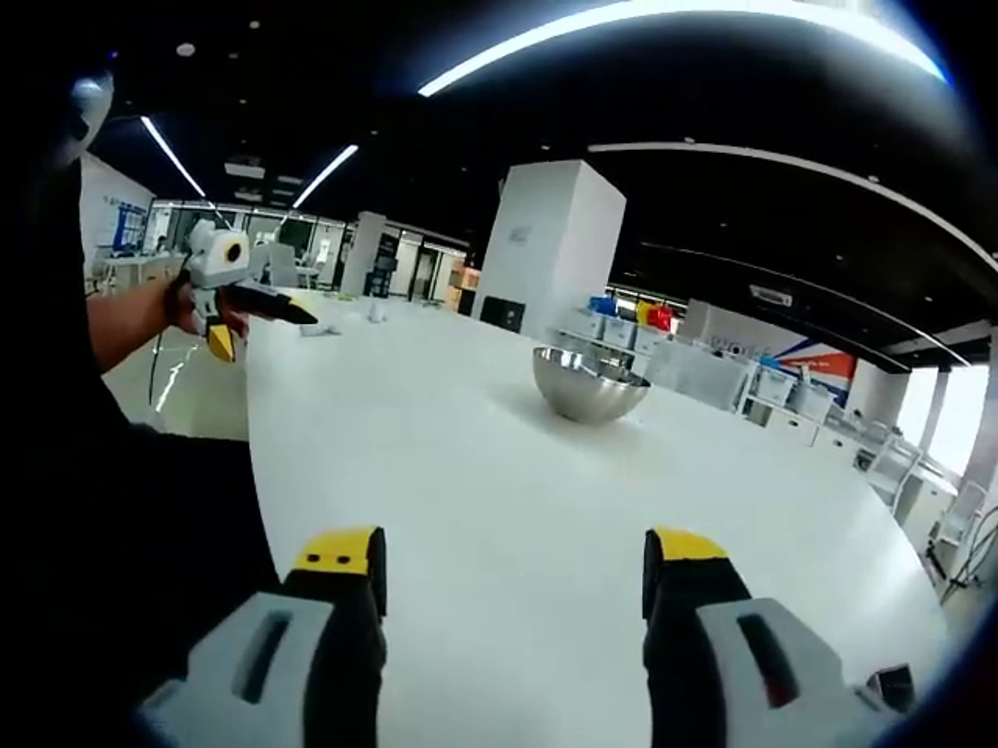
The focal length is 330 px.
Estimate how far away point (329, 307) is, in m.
1.063
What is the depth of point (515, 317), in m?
3.221
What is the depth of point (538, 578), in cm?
18.7
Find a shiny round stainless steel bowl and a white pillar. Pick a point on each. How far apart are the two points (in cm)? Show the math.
Shiny round stainless steel bowl: pixel (590, 390), depth ≈ 45.0 cm
White pillar: pixel (555, 229), depth ≈ 305.6 cm
Gap in the image plane ≈ 151.5 cm
Depth gap = 305.6 - 45.0 = 260.6 cm
Straight-line distance = √(gap in the image plane² + depth gap²) = √(151.5² + 260.6²) = 301.4 cm
